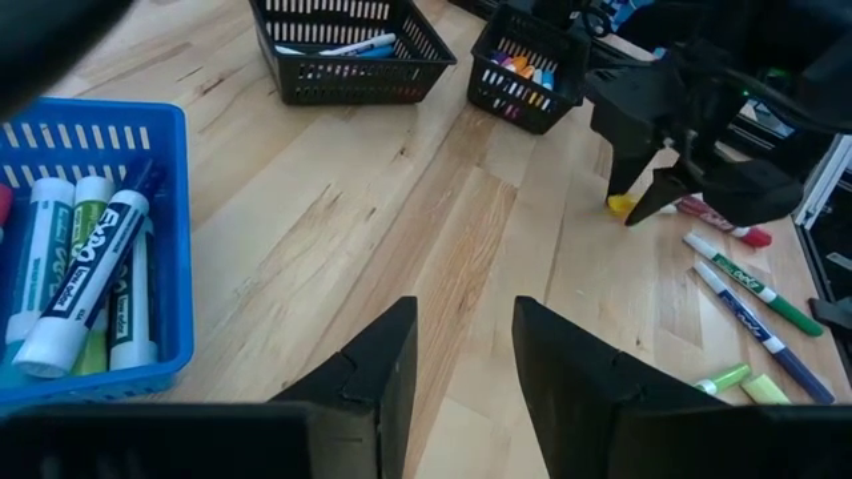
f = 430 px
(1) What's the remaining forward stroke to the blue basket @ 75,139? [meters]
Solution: 0.133m
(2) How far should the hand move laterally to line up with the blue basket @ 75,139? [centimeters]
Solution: left by 19.8cm
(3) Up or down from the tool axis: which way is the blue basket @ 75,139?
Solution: up
